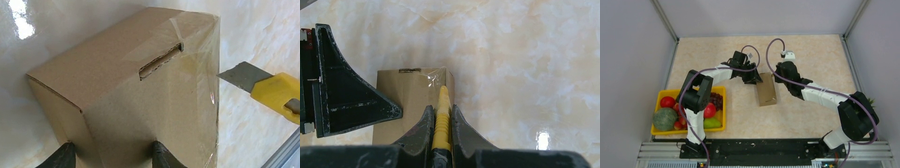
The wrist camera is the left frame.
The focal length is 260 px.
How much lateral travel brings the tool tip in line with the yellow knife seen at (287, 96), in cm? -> right by 9.0cm
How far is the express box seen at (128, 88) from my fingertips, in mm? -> 50mm
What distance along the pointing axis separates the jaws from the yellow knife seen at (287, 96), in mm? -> 14mm
